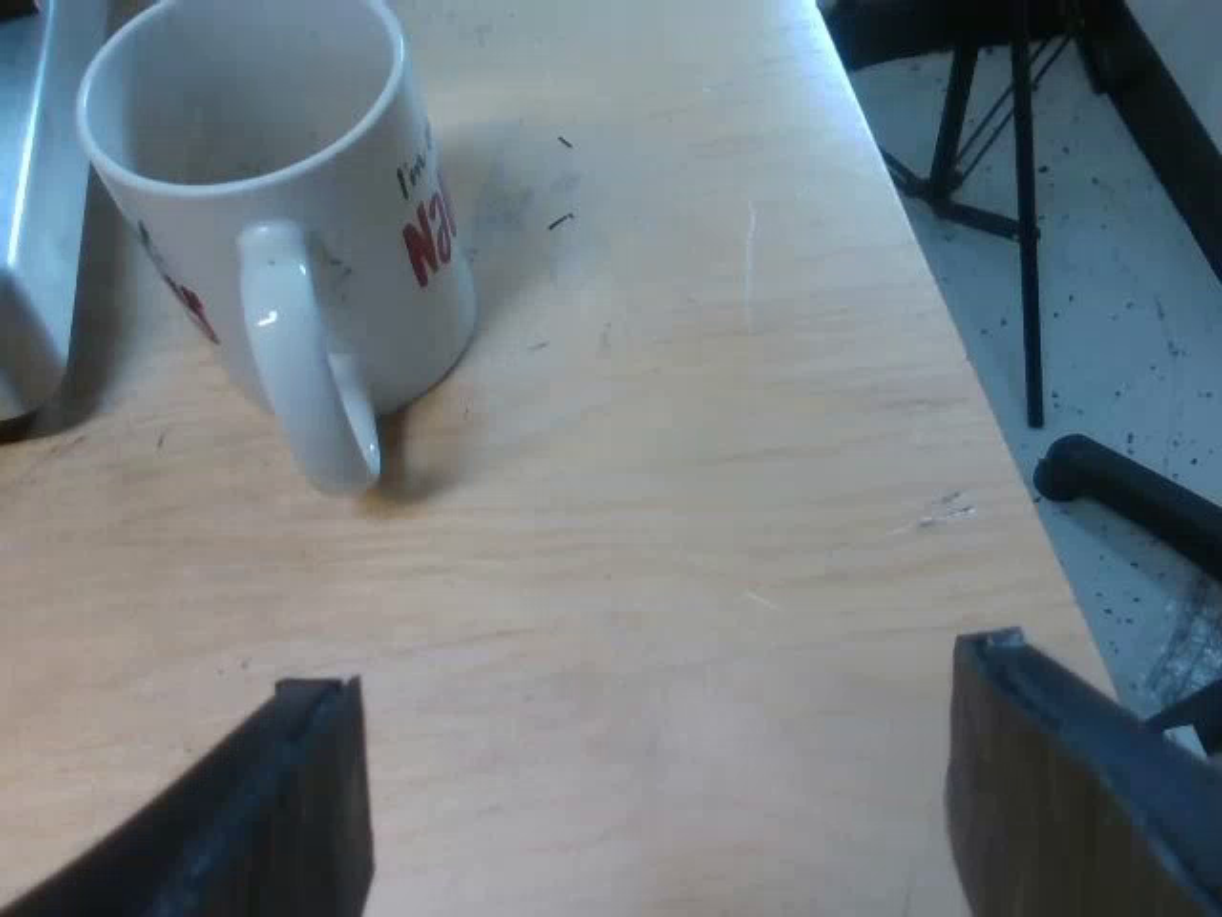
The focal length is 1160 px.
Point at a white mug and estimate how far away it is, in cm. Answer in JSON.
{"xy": [268, 211], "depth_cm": 27.5}
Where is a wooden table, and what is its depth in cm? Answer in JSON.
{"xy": [650, 574], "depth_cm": 31.5}
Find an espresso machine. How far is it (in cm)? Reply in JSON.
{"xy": [29, 230], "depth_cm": 33.5}
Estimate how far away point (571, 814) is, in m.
0.281
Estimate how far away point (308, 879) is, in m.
0.096
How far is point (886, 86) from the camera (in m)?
1.486
